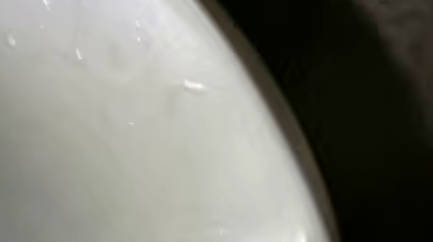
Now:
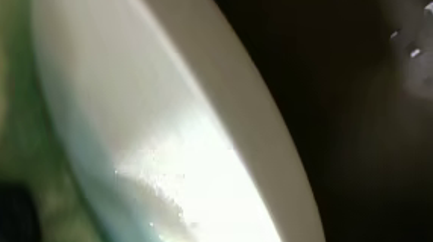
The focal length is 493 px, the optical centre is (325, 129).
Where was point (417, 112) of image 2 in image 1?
out of view
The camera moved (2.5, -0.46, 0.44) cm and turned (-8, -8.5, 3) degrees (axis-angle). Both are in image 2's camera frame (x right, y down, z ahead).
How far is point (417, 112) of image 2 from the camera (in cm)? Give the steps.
In image 1: out of view, so can't triangulate
Depth ≈ 7.2 cm
